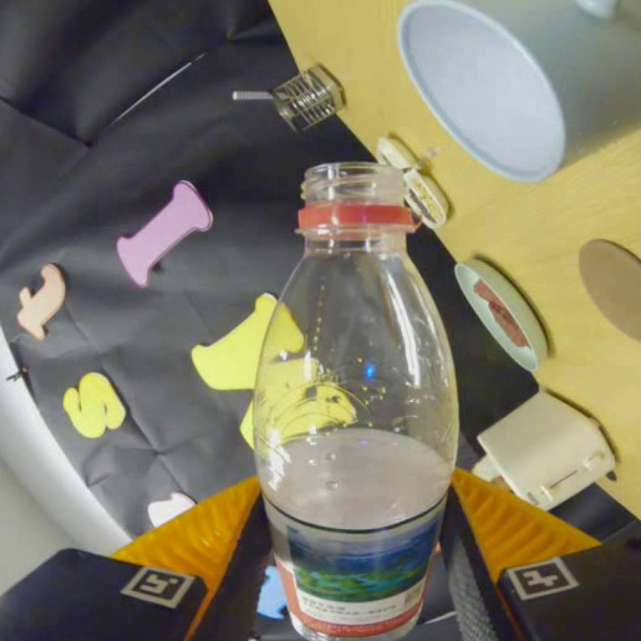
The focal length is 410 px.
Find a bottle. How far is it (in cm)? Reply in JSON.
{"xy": [356, 397], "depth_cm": 9.6}
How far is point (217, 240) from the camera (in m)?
0.895
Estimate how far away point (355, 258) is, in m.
0.100
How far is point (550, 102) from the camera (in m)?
0.082
